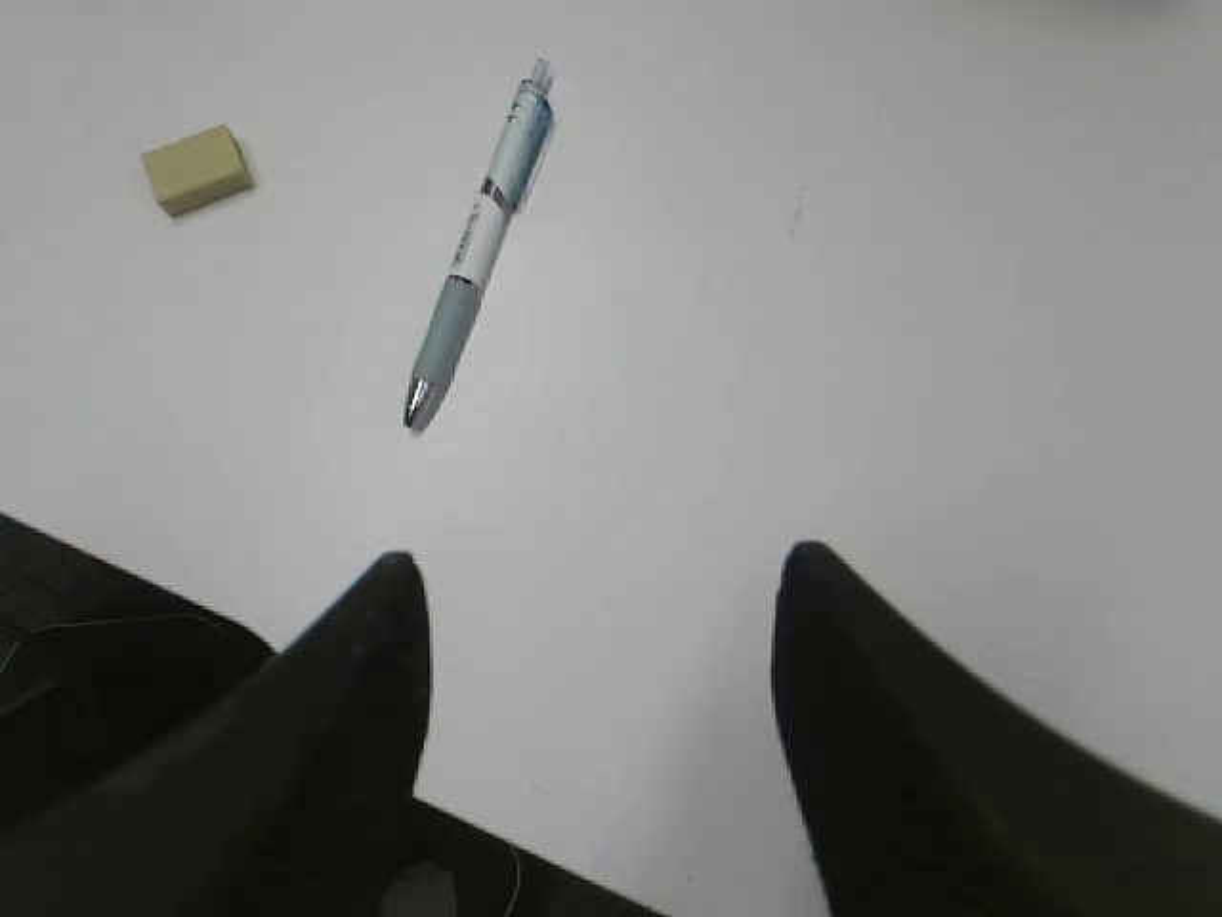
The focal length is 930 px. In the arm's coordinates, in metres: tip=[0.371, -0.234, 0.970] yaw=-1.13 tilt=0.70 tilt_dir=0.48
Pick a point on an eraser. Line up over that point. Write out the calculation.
Eraser: at (197, 170)
Spot straight below the gripper: (612, 660)
Error right in the picture ≈ -0.143 m
Error up in the picture ≈ 0.167 m
Picture right, in the arm's axes = (cos(yaw), sin(yaw)) = (cos(-1.13), sin(-1.13)) = (0.427, -0.904)
Picture up, in the arm's axes = (-sin(yaw), cos(yaw)) = (0.904, 0.427)
Move = error right * picture right + error up * picture up = -0.143 * (0.427, -0.904) + 0.167 * (0.904, 0.427) = (0.090, 0.201) m
Target = tip + move = (0.371, -0.234) + (0.090, 0.201) = (0.461, -0.033) m
Length of the move = sqrt(0.090^2 + 0.201^2) = 0.220 m
Lined up to begin with (within 0.02 m)? 0.220 >= 0.02, so no
